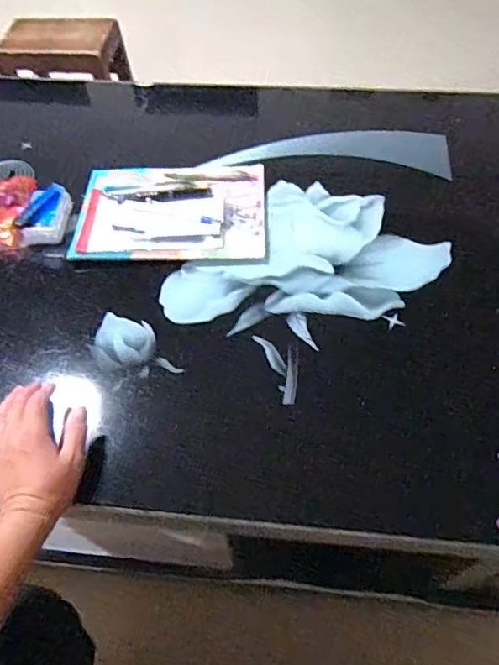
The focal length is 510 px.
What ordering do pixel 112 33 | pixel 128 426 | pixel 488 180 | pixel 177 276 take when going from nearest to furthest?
pixel 128 426
pixel 177 276
pixel 488 180
pixel 112 33

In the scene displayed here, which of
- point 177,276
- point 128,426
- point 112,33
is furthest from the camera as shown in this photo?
point 112,33

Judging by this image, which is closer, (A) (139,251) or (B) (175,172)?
(A) (139,251)

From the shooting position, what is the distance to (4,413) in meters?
0.519

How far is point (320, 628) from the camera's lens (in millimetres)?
778

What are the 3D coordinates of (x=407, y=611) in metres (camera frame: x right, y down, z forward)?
(0.229, 0.405, 0.742)

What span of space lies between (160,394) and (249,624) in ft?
1.458

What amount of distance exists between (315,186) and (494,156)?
274mm

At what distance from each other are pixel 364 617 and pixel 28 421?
579 mm

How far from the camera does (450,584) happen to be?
72.2 cm

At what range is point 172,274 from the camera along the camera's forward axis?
2.197 ft

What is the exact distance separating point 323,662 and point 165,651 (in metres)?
0.238

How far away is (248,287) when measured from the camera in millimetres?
656

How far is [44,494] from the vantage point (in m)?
0.465

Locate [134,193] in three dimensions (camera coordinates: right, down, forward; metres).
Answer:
(-0.167, -0.202, 0.744)

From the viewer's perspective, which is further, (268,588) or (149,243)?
(268,588)

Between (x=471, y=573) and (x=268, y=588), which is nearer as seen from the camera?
(x=471, y=573)

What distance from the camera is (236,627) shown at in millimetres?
792

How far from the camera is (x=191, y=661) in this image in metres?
0.771

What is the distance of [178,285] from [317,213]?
225mm

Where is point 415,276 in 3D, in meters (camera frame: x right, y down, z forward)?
(0.213, -0.072, 0.657)

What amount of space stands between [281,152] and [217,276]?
0.265m

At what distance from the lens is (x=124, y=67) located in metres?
1.503
